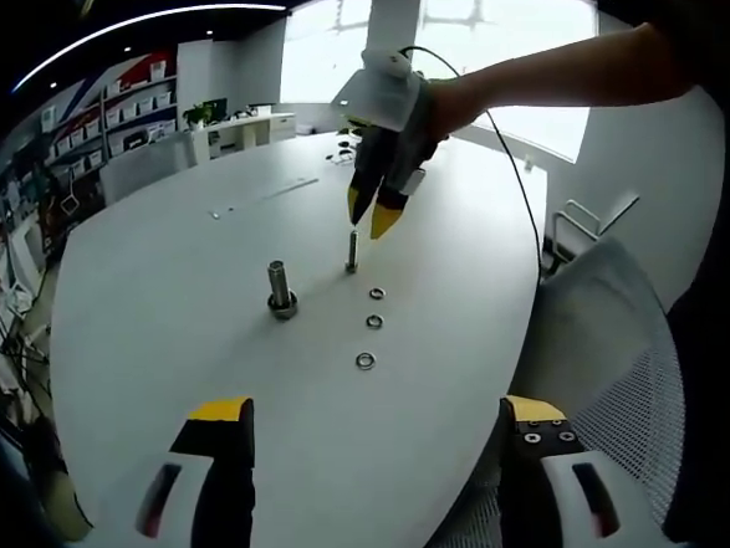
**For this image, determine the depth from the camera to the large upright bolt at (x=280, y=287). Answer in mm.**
267

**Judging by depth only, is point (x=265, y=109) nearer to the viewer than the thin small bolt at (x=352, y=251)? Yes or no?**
no

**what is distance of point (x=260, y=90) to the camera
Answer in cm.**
347.8

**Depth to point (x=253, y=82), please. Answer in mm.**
3463

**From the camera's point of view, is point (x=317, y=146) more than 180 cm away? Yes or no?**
no

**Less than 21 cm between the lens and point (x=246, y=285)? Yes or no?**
no

